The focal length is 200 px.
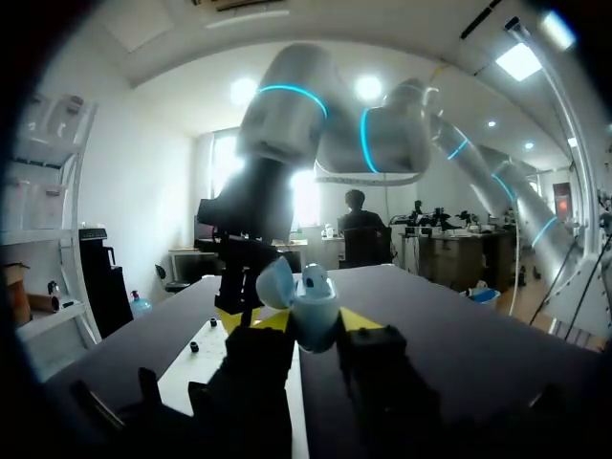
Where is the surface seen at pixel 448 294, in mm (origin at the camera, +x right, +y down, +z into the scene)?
(284, 129, 348)

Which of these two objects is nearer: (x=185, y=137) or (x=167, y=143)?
(x=167, y=143)

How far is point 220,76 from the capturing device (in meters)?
1.476

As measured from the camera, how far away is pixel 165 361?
0.543 feet

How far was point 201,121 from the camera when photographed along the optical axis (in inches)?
88.51

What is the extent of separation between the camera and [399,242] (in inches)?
98.76

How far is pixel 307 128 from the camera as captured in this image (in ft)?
0.606

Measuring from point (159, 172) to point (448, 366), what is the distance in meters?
2.796

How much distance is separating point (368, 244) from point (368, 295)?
1.290 metres

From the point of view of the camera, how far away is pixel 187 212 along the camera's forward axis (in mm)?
2541

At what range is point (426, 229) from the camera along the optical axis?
70.11 inches

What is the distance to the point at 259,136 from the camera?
171 millimetres

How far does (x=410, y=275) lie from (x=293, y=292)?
1.654 feet

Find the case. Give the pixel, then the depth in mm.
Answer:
[312, 312], 102 mm

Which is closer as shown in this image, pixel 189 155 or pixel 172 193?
pixel 172 193

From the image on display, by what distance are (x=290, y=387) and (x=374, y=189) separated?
2.950 metres

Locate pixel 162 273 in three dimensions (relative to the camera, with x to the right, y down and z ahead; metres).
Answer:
(-1.395, 0.357, 1.424)

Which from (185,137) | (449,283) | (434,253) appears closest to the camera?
(449,283)
